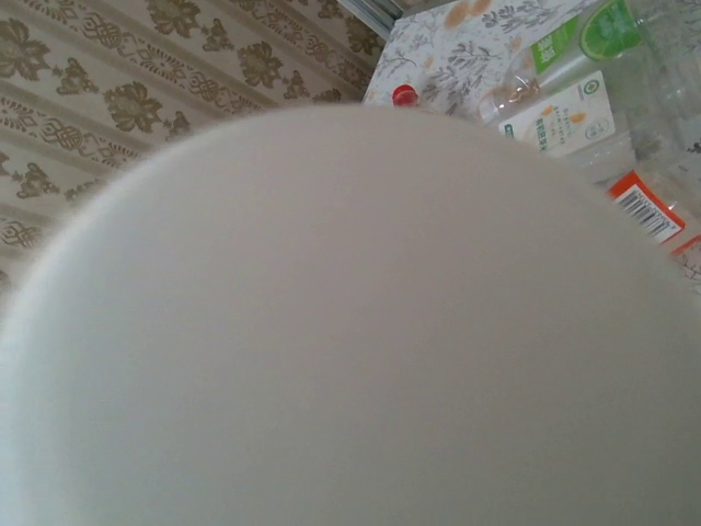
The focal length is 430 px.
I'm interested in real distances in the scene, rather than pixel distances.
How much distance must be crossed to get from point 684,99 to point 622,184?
0.111 m

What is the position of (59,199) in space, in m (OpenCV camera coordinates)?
(-0.391, -0.083, 0.562)

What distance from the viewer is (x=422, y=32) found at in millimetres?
611

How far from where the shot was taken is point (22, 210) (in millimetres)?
544

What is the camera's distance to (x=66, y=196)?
56.5 cm

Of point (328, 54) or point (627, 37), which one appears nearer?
point (627, 37)

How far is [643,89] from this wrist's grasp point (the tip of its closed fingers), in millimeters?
320

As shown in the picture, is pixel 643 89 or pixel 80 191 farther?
pixel 80 191

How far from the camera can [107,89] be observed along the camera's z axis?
558mm

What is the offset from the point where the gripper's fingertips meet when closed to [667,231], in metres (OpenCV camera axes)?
(0.205, -0.056, 0.185)

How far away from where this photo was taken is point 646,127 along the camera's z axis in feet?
1.080

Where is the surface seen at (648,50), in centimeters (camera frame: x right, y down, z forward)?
(21.3, -15.3, 30.5)

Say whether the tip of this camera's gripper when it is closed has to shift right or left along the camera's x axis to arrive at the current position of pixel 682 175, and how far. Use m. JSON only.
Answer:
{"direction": "right", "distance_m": 0.234}

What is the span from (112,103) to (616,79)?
579 mm

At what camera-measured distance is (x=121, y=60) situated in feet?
1.829

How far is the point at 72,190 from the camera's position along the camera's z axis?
1.858 feet

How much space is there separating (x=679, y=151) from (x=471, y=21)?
1.079 ft

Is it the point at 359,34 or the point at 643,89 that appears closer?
the point at 643,89

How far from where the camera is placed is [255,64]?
0.647 m

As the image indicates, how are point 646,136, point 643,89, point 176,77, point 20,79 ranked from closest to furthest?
point 643,89 → point 646,136 → point 20,79 → point 176,77

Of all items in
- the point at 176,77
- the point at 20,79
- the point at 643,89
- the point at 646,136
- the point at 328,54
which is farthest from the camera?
the point at 328,54

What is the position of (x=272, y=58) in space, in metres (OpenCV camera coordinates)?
(-0.126, -0.315, 0.657)

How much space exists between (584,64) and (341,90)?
0.471 metres

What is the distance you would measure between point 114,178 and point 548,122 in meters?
0.548

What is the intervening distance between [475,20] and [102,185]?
1.764 feet

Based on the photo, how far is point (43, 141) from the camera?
53.7 cm
